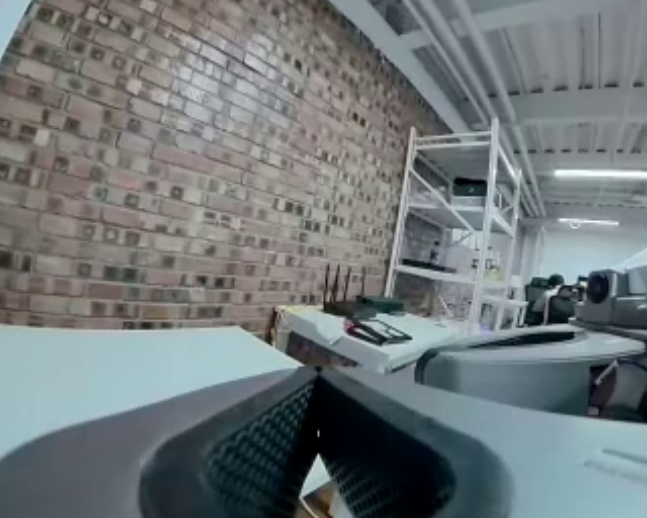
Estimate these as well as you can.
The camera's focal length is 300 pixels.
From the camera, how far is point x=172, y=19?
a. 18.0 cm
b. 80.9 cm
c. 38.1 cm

b

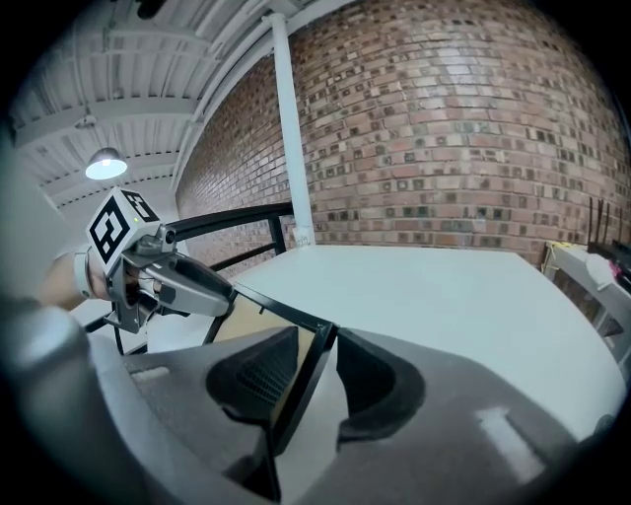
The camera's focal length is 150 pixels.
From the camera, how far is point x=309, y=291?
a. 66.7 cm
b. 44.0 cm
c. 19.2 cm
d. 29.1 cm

d

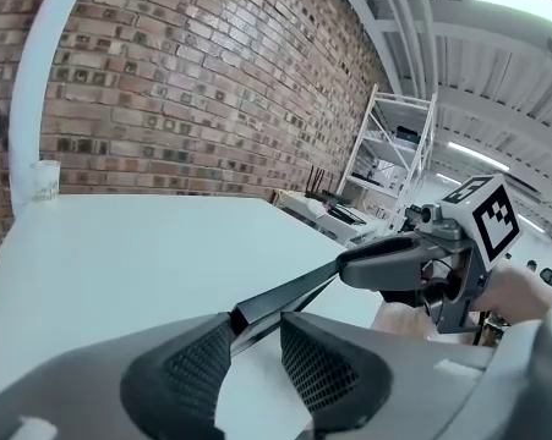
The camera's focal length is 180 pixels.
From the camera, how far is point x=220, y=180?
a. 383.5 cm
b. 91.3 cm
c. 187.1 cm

b

